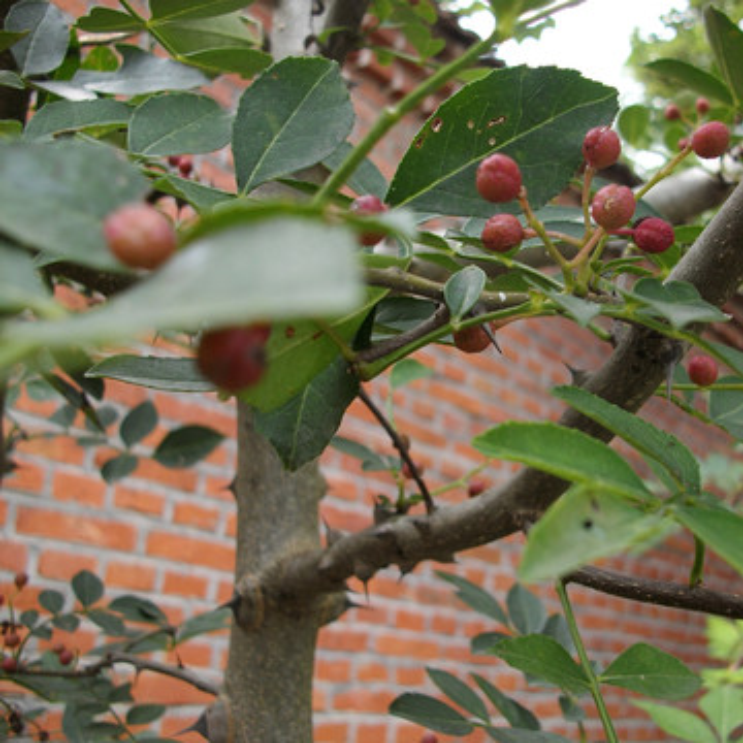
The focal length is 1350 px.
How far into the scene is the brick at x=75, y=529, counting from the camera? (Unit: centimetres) 255.3 centimetres
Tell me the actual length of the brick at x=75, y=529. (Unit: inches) 8.9 inches
